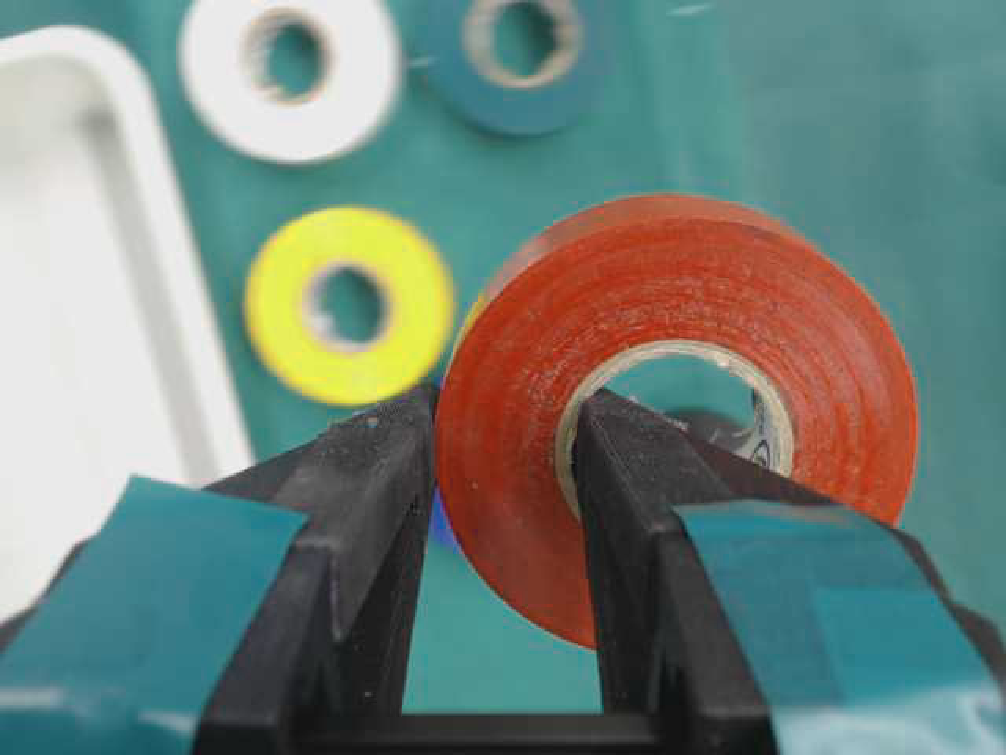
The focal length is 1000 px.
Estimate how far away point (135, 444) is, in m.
0.423
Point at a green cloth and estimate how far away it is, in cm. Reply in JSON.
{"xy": [851, 117], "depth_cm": 39.1}
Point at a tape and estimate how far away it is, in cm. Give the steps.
Pixel: (330, 368)
Opposite edges: (245, 306), (453, 306)
Apparent size = 453 - 245 = 208 px
Actual size ≈ 8.1 cm
Depth = focal length × actual size / apparent size = 1000 × 8.1 / 208 = 38.9 cm
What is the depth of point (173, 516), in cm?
9.8
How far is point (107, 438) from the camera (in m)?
0.423
